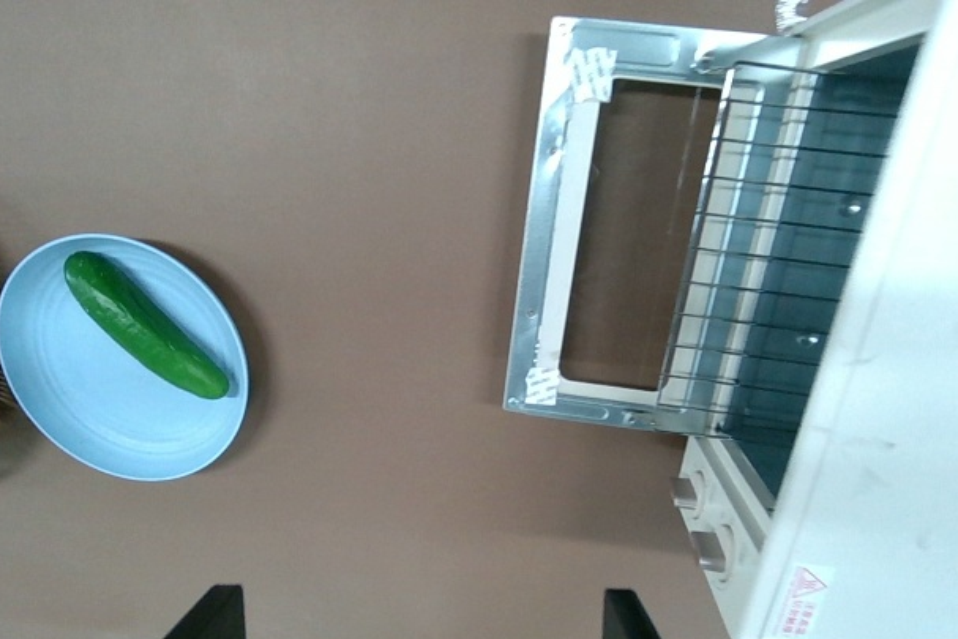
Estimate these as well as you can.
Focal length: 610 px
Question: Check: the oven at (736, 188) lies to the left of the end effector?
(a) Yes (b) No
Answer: b

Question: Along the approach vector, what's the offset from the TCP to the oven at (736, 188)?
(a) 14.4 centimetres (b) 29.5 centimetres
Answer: b

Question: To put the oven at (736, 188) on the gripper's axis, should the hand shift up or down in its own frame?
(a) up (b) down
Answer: a

